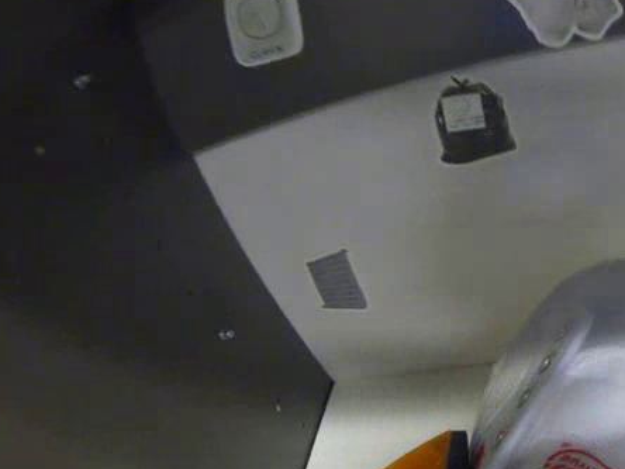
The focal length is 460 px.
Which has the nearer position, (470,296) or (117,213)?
(117,213)

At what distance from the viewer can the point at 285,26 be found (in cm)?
19.0

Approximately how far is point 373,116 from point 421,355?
0.552 ft

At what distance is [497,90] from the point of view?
0.551 ft

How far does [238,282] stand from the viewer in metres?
0.26

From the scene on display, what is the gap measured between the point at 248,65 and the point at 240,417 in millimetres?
201

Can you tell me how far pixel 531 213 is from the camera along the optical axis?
191 millimetres

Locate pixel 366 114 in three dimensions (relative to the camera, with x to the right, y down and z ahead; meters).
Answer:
(0.023, -0.061, 0.198)

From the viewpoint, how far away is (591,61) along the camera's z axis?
0.14 metres

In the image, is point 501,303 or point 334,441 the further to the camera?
point 334,441

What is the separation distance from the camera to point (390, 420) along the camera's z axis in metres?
0.26

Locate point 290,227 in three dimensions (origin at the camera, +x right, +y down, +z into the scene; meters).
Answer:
(-0.012, -0.004, 0.248)

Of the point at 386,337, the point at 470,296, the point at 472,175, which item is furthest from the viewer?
the point at 386,337

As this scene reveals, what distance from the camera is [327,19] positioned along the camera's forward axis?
18.1cm

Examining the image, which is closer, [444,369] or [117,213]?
[117,213]

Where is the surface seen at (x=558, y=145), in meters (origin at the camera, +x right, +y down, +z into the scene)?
(0.104, -0.045, 0.169)

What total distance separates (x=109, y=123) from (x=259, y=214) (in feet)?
0.33

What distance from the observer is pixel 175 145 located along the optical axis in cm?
23.4

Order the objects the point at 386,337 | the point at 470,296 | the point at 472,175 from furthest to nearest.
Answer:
1. the point at 386,337
2. the point at 470,296
3. the point at 472,175

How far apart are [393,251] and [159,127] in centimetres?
14.5

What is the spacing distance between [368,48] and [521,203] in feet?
0.35

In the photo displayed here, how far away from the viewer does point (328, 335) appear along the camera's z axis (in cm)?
28.5

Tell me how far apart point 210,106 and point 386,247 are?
4.95 inches
